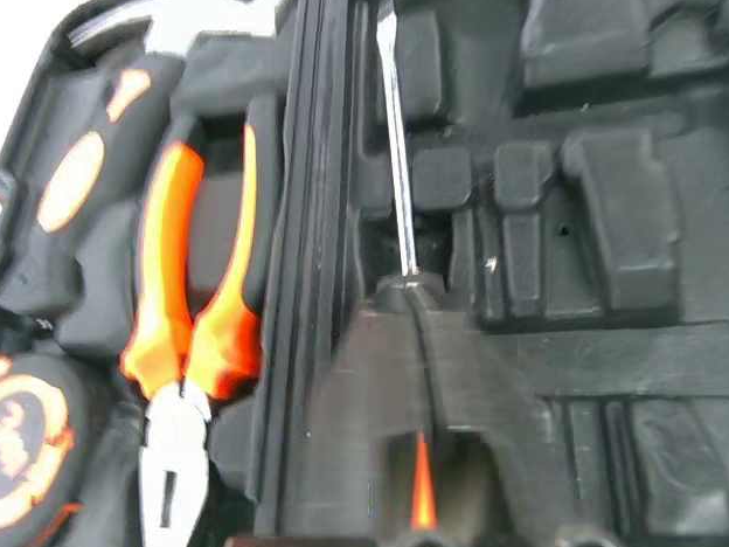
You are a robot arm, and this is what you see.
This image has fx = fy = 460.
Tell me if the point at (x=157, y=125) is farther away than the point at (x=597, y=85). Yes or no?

Yes.

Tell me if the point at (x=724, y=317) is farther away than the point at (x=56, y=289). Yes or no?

No.

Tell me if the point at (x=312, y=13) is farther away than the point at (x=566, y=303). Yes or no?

Yes.

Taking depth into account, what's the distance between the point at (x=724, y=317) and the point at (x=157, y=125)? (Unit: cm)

19.3

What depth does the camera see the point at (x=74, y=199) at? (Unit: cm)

16.7

